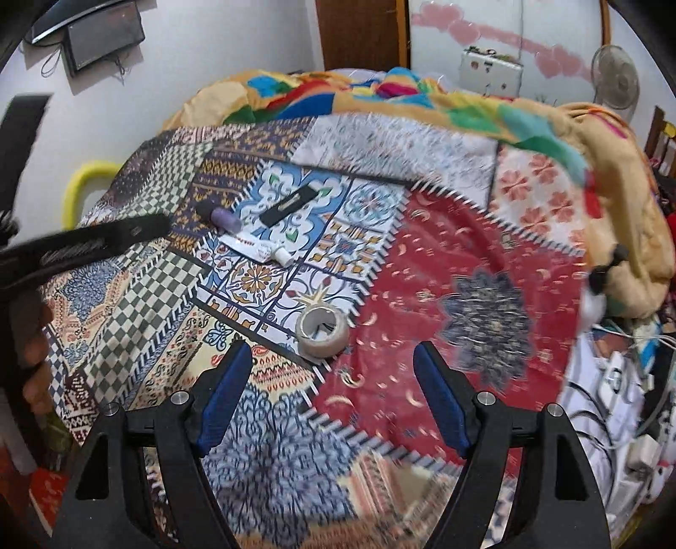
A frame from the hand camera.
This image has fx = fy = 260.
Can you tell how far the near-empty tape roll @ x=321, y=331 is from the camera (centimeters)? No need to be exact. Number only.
20
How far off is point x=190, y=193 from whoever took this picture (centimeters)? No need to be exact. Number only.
36
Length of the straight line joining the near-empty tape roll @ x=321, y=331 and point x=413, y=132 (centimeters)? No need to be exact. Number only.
26
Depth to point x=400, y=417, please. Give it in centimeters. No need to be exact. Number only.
16
